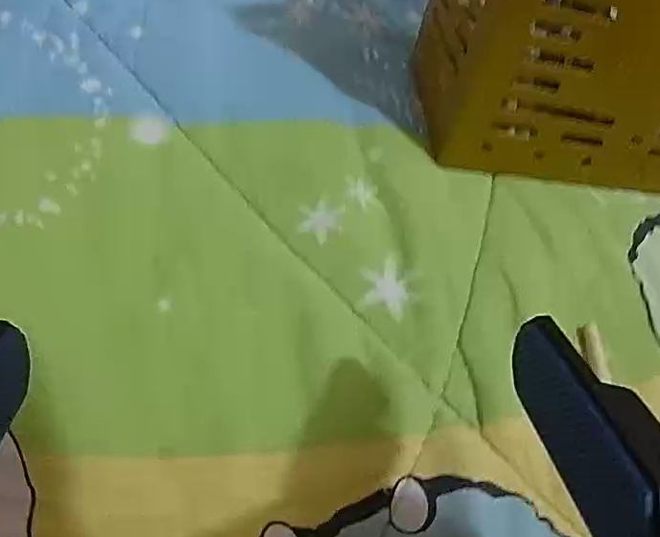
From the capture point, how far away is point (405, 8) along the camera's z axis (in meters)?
0.27

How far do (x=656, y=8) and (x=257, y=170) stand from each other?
0.15m

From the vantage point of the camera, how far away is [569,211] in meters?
0.21

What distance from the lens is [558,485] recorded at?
14.9cm

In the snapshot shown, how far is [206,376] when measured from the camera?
151 millimetres

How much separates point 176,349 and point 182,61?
4.78 inches

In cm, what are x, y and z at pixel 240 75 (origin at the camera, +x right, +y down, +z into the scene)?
(-3.4, -7.4, 21.8)

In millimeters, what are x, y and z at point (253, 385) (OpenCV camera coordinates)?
(-19, 31, 152)

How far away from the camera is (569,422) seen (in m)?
0.10

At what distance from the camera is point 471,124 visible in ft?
0.66

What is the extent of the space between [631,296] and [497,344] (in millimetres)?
60

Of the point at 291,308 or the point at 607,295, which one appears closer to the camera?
the point at 291,308

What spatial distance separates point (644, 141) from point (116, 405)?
8.22 inches

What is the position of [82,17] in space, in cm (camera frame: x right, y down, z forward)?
(-10.6, -10.5, 22.2)

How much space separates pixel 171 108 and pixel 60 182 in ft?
0.17

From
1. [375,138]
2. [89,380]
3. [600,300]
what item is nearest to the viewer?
[89,380]

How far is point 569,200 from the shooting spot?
216 millimetres

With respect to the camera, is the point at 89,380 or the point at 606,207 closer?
the point at 89,380

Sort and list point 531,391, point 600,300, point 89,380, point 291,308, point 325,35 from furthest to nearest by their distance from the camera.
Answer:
point 325,35 > point 600,300 > point 291,308 > point 89,380 > point 531,391

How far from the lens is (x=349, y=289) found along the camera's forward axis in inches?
6.89

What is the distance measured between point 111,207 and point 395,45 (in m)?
0.15

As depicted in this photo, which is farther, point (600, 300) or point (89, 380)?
point (600, 300)

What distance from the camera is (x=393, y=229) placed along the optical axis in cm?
19.2
